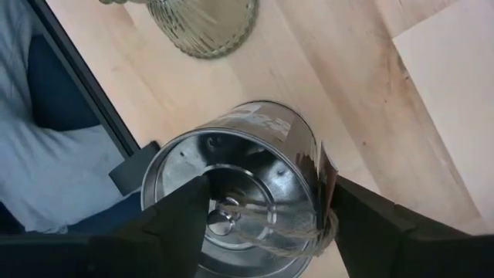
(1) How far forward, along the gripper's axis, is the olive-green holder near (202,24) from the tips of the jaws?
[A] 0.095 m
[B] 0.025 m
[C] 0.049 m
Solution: A
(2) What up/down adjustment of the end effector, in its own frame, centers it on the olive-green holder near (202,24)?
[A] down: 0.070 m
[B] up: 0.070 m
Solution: B
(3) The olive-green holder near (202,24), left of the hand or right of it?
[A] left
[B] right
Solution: A
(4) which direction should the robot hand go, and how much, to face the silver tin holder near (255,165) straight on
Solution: Left: 0.006 m, up: 0.011 m
